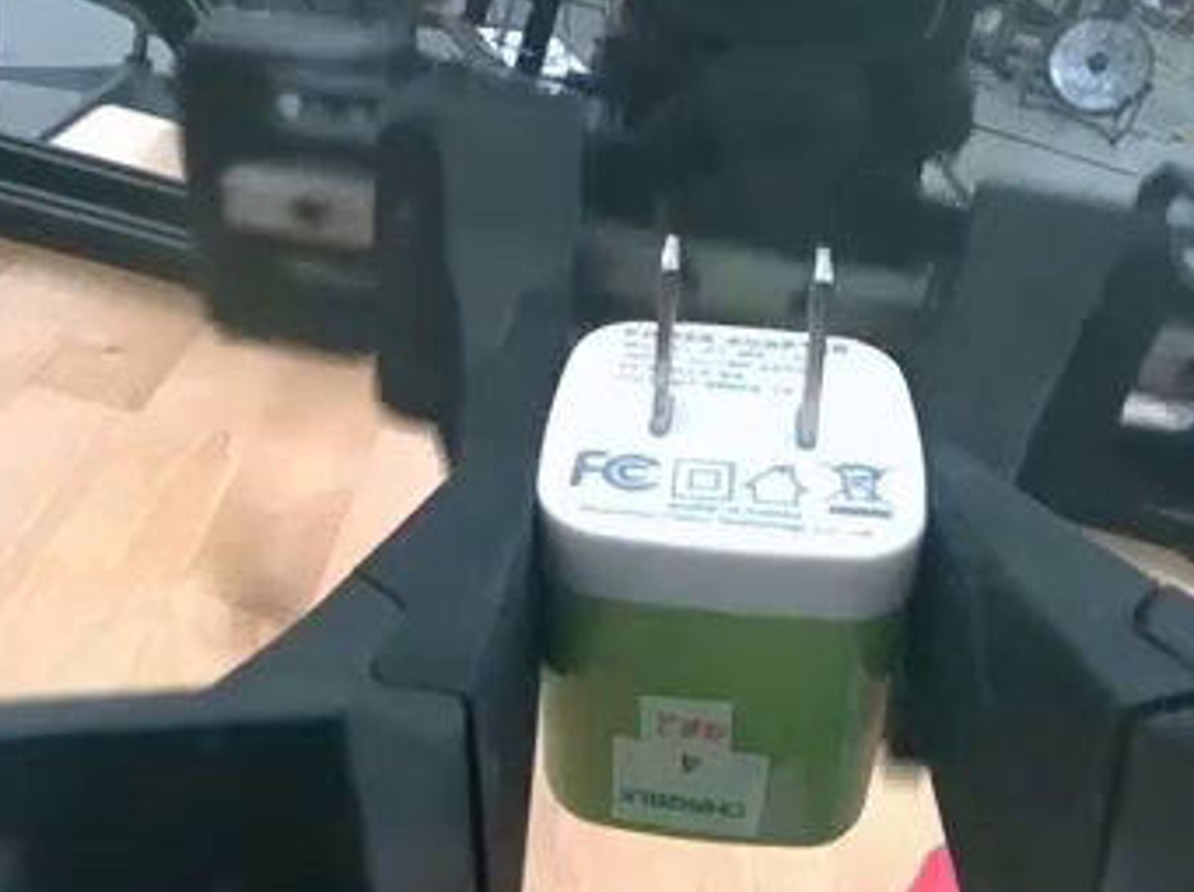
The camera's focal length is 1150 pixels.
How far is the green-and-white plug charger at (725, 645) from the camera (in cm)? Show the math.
Physical size ≈ 4.5 cm
Edges: (717, 836), (740, 329)
Size in pixels = sqrt((740 - 717)^2 + (836 - 329)^2) = 508 px
Distance = focal length * physical size / size in pixels = 1150 * 4.5 / 508 = 10.2 cm
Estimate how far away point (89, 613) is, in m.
0.38
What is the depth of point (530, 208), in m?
0.16
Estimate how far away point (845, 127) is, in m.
0.18
